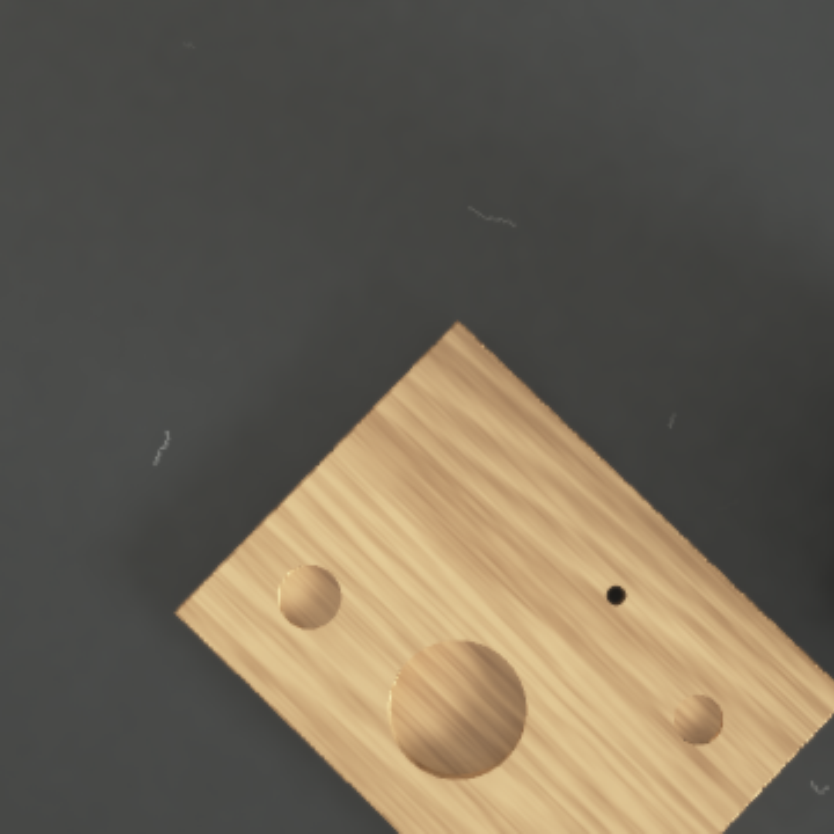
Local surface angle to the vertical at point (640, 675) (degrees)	90°
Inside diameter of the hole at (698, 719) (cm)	1 cm
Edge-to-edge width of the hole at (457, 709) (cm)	3 cm
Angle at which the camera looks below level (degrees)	85°
